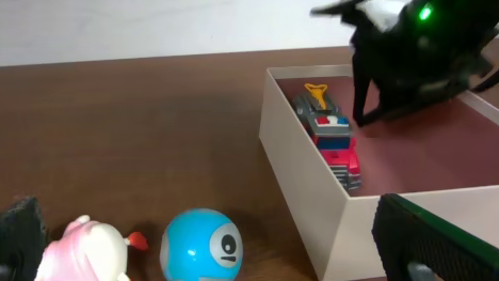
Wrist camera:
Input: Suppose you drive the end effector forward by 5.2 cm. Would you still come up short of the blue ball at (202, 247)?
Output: Yes
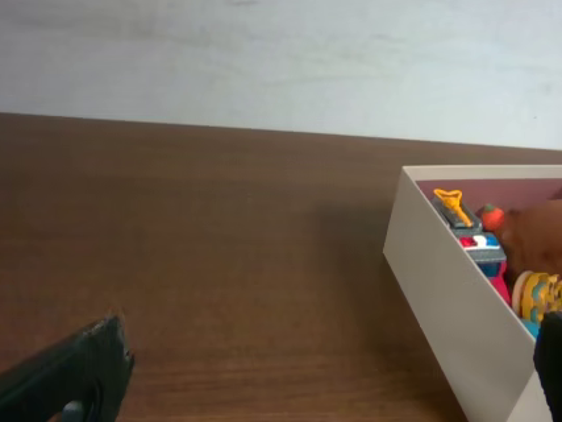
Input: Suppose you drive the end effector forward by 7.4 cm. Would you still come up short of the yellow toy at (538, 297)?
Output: Yes
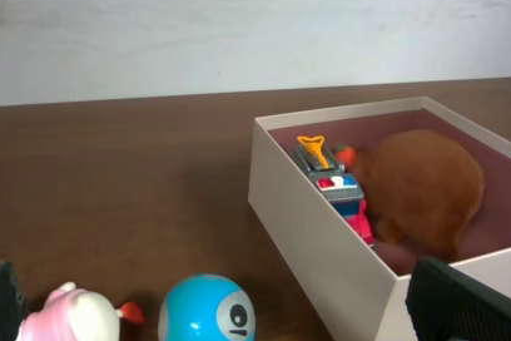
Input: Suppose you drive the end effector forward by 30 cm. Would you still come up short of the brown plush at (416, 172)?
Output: No
